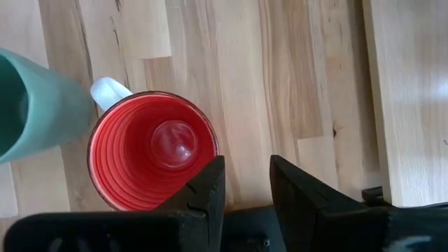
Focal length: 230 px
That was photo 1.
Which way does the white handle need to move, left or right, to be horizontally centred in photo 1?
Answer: Right.
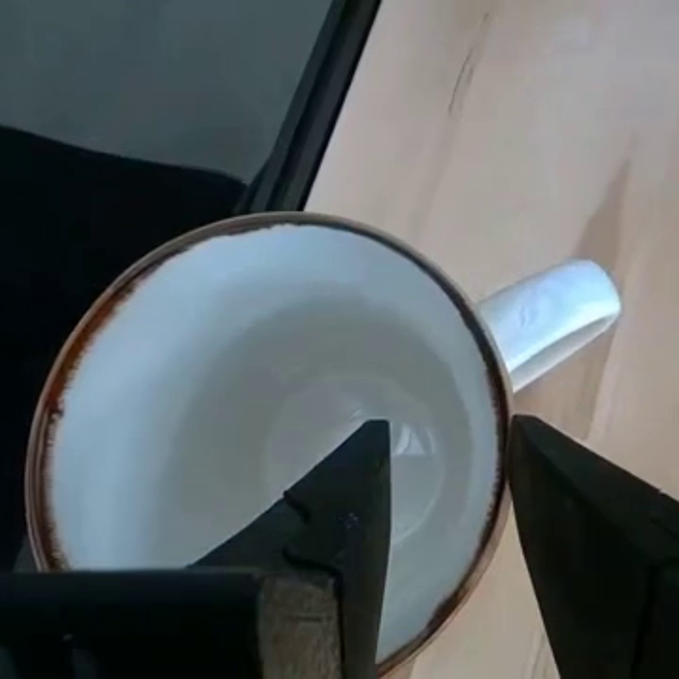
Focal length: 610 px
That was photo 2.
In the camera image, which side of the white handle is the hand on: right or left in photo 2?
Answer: Left.
